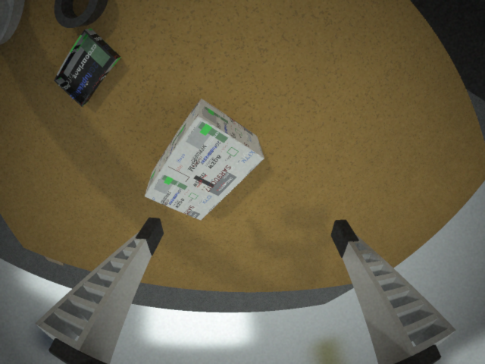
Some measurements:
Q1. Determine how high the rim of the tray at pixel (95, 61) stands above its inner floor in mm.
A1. 11

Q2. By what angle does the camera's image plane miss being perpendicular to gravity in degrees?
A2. 43

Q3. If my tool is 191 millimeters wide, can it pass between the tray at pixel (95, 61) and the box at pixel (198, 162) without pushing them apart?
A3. No.

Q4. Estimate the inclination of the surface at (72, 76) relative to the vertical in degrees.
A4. 90

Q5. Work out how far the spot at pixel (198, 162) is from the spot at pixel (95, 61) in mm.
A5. 146

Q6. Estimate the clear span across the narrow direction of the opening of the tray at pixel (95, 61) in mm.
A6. 43

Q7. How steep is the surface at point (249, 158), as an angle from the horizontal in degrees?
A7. 0

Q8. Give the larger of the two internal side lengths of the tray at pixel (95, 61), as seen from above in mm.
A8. 60

